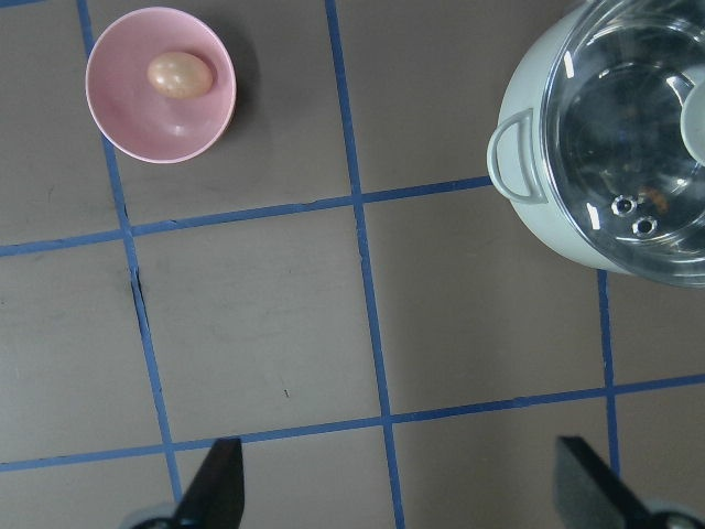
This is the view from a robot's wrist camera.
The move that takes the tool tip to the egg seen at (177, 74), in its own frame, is 0.18 m to the left, 0.20 m up and 0.33 m forward.
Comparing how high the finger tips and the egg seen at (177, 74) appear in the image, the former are lower.
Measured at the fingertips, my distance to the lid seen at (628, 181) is 0.41 m.
